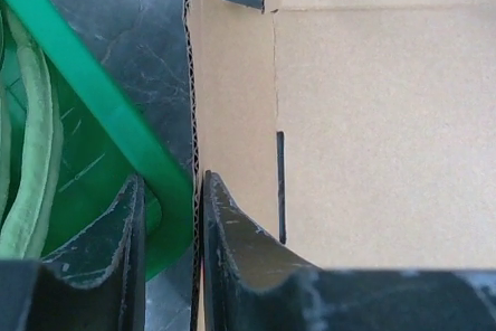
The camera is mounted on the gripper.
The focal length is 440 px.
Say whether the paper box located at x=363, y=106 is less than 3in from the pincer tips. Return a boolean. False
